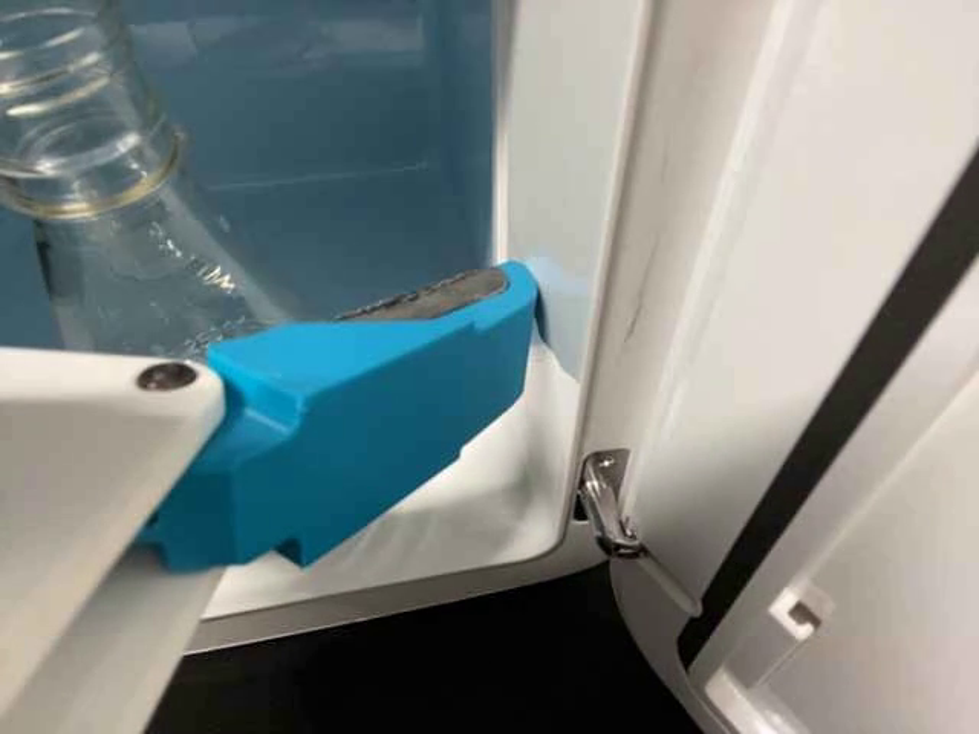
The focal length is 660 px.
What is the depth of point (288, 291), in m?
0.28
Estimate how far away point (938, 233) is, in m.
0.07
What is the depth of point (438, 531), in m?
0.20
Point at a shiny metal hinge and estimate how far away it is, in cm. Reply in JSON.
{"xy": [603, 470], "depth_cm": 16.7}
